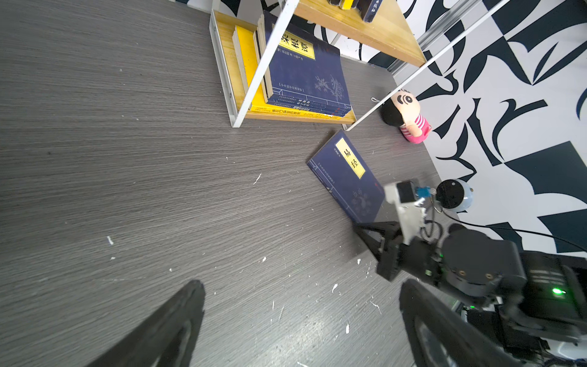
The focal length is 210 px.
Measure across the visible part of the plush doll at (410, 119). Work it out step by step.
Physical size ~ 17.0 cm
Edges: (389, 98), (427, 136)
Apparent size = sqrt((427 - 389)**2 + (136 - 98)**2) = 54 px
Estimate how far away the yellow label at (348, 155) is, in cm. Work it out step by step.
Physical size ~ 9.0 cm
Edges: (338, 141), (362, 174)
Apparent size = sqrt((362 - 338)**2 + (174 - 141)**2) = 41 px
Distance from the camera = focal length * physical size / apparent size = 210 * 9.0 / 41 = 46.1 cm
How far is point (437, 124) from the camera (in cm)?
77.1
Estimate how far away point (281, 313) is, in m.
0.29
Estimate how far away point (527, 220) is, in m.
0.62
